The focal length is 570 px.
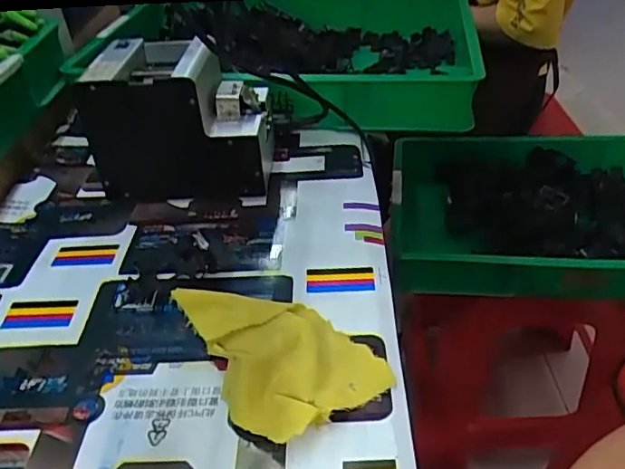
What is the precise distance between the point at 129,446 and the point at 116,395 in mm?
49

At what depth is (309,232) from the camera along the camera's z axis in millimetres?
578

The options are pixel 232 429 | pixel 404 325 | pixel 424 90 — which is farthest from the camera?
pixel 404 325

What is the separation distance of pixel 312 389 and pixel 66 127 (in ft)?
1.765

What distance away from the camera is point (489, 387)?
4.513 ft

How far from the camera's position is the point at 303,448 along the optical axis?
399 mm

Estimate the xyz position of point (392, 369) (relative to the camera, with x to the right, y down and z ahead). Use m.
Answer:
(0.062, 0.105, 0.444)

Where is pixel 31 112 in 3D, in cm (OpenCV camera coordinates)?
(-33.4, -14.5, 68.3)

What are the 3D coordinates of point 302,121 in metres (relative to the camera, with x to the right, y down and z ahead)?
(-0.013, -0.137, 0.697)

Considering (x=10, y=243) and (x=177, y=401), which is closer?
(x=177, y=401)

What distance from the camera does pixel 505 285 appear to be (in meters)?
0.821

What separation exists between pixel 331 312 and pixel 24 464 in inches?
10.00

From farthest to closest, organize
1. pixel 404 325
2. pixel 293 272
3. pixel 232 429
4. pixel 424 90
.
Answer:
pixel 404 325, pixel 424 90, pixel 293 272, pixel 232 429

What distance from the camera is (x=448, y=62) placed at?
770 mm

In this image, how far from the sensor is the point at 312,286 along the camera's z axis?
524 millimetres

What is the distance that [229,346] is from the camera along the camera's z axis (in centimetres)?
45.7

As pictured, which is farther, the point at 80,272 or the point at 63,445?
the point at 80,272

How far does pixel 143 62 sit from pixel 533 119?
0.827 metres

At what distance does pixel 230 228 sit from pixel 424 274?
1.132ft

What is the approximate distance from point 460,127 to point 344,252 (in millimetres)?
275

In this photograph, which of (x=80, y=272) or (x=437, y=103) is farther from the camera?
(x=437, y=103)

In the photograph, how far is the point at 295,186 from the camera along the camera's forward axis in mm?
649

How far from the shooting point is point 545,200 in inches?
36.11
